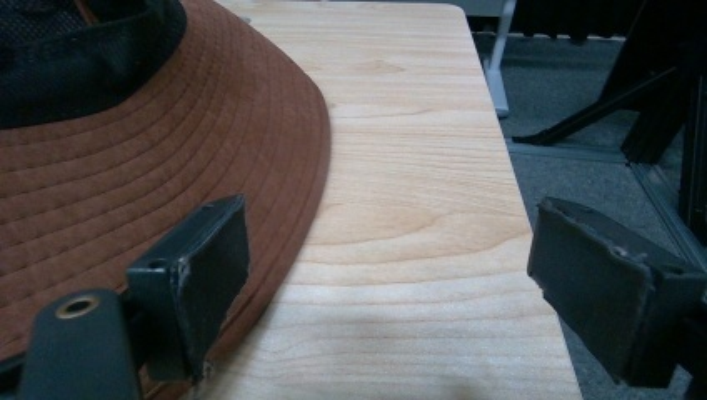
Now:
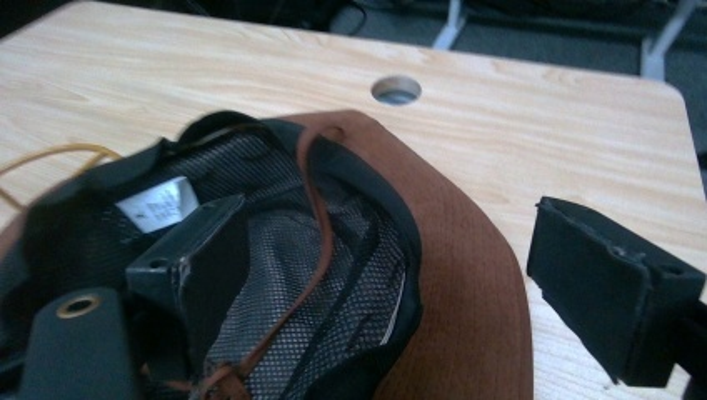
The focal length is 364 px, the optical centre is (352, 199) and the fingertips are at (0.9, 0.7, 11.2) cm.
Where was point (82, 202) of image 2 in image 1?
out of view
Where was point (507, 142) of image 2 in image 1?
[323, 40]
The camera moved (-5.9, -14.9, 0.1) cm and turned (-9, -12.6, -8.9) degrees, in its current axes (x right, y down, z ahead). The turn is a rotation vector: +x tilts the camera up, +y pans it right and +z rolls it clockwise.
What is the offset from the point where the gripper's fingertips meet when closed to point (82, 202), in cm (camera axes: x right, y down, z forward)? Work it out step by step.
Same point in image 1: out of view, so can't triangulate
Estimated depth ≈ 20.3 cm
Right of the camera ≈ -15.3 cm
Down from the camera ≈ 0.2 cm
From the fingertips = (right, down, depth) - fingertips = (-15.3, 0.2, 20.3) - (0.9, 0.7, 11.2) = (-16.2, -0.5, 9.1) cm
If I closed now, would that point be between the fingertips? no
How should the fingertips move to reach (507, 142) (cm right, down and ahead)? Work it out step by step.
Same point in image 1: (323, 40)
Lens distortion: small
With the camera's turn undone = (323, 40) rotated by (9, 12.6, 8.9) degrees = (437, -33)
Shift in y = -33 - 142 = -175 px
Pixels from centre = -33 - 199 = -232 px
Depth = (focal length × move down - pixels from centre × move ahead) / shift = (364 × (-14.9) - (-232) × 0.1) / (-175) = (-5423.6 - (-23.2)) / (-175) = -5400.4 / (-175) = 30.9 cm
Right of the camera = (x - centre x) × depth / focal length = (507 - 352) × 30.9 / 364 = 13.2 cm
Down from the camera = (y - centre y) × depth / focal length = (142 - 199) × 30.9 / 364 = -4.8 cm
From the fingertips = (right, down, depth) - fingertips = (13.2, -4.8, 30.9) - (0.9, 0.7, 11.2) = (12.3, -5.5, 19.7) cm
If I closed now, would that point be between the fingertips? no
